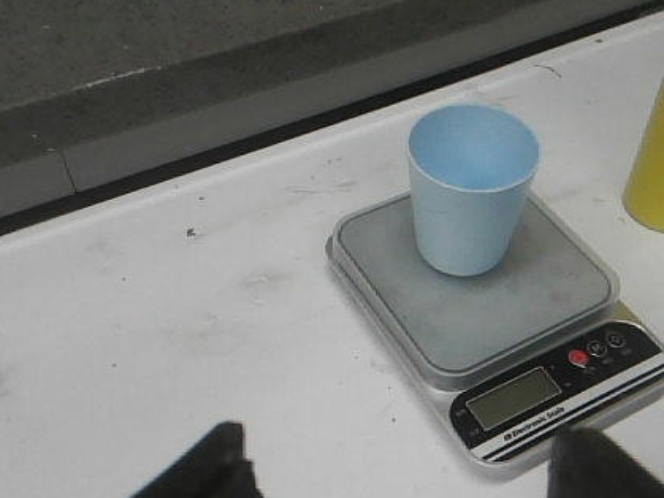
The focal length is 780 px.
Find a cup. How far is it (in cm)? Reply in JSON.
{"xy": [471, 154], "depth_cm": 46.9}
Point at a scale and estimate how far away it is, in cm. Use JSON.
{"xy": [522, 351], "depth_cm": 45.1}
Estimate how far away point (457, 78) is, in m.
0.688
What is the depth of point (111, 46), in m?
0.524
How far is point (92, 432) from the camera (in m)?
0.444
